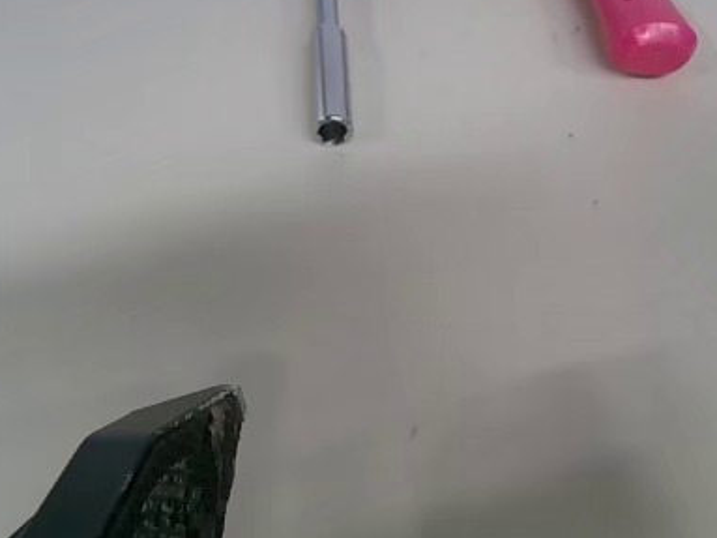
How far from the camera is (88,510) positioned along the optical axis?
0.211 feet

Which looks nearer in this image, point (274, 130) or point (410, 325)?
point (410, 325)

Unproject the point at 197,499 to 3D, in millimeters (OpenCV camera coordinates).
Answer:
(-18, 26, 83)

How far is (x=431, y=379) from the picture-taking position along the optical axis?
12.8 cm

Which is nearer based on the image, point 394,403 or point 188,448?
point 188,448

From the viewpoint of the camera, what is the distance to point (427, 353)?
0.13m

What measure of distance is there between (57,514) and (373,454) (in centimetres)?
6.4

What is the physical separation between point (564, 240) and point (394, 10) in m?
0.07

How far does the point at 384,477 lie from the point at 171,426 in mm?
50

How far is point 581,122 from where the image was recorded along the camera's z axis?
162mm

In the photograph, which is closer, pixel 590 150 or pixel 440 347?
pixel 440 347

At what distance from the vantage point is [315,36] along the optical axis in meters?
0.17

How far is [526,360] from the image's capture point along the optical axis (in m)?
0.13

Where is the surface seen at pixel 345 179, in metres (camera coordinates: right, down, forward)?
(-0.002, -0.018, 0.151)

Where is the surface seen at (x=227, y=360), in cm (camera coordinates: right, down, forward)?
(-2.3, 1.6, 12.8)

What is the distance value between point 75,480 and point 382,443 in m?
0.06

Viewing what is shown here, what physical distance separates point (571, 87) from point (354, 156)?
0.06 meters

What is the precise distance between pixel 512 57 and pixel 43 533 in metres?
0.15

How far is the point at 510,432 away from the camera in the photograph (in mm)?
122

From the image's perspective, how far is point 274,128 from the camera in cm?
16.0

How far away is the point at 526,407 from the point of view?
4.90 inches

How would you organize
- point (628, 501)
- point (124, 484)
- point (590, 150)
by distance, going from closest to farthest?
point (124, 484)
point (628, 501)
point (590, 150)

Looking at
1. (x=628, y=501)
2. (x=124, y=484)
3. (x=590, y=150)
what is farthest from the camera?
(x=590, y=150)
